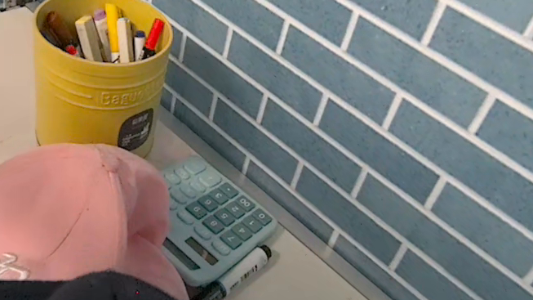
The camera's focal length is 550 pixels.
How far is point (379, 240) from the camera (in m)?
0.54
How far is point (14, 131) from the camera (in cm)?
58.7
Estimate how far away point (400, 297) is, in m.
0.54
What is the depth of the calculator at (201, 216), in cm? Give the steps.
True span ≈ 11.7 cm
Endpoints: (164, 170), (238, 262)
Apparent span = √((238 - 164)² + (262 - 170)²) = 118 px
Distance from the camera = focal length · true span / apparent span = 550 · 11.7 / 118 = 54.5 cm
